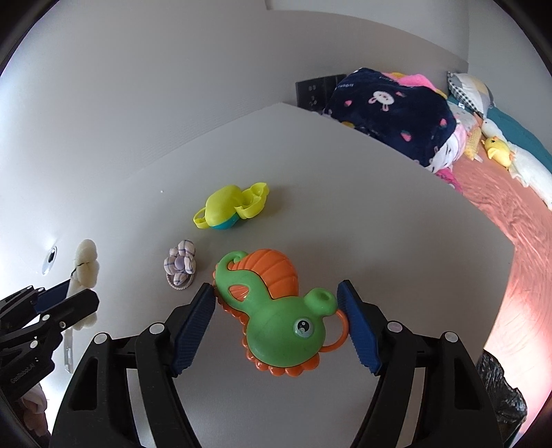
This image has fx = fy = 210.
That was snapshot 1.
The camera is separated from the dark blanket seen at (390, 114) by 31.3 cm.
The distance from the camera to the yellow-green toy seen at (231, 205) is 18.0 cm.
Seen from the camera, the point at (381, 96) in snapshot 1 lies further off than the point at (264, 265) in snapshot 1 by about 21.2 cm.
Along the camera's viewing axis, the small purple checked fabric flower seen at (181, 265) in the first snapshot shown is 16.9 cm out.
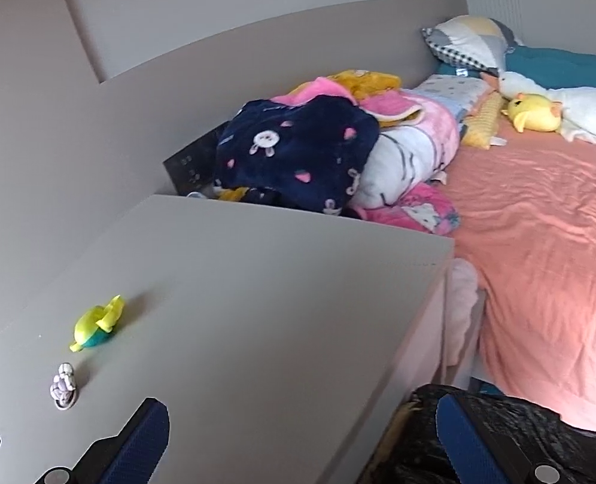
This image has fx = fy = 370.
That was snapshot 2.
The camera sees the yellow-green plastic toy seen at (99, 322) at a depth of 30.2 cm.
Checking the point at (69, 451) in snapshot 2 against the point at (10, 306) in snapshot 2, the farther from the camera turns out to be the point at (10, 306) in snapshot 2.
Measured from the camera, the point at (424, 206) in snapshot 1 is 18.5 cm away.
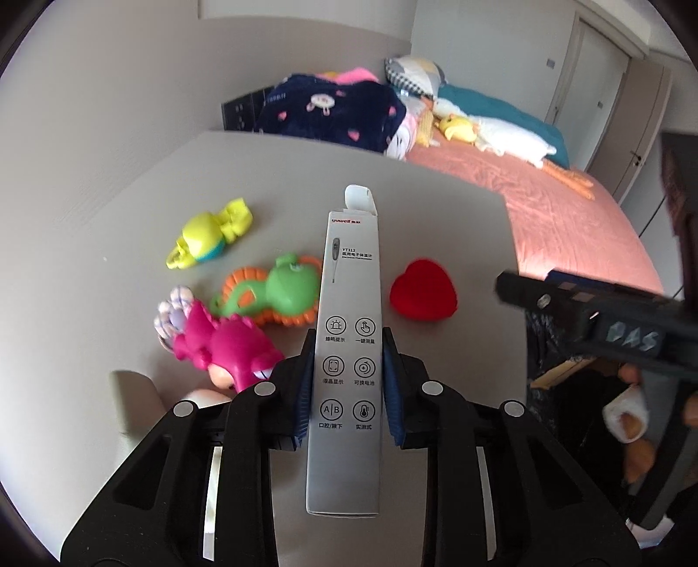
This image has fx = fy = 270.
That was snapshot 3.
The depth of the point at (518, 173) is 104.5 cm.
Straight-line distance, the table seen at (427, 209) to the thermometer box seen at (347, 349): 20.4 cm.
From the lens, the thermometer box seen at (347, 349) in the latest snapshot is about 10.0 cm away.
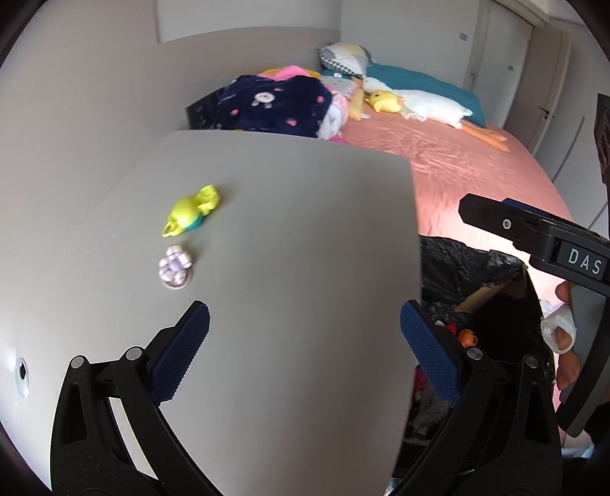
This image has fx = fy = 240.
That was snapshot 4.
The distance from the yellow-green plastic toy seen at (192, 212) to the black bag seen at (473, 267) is 46.8 cm.
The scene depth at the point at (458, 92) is 126.7 cm.
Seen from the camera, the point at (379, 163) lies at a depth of 34.3 cm.
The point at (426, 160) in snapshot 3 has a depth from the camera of 93.5 cm.
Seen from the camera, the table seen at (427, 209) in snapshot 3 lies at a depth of 26.1 cm.
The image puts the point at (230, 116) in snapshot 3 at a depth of 40.4 cm.
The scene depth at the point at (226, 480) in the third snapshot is 4.2 cm.
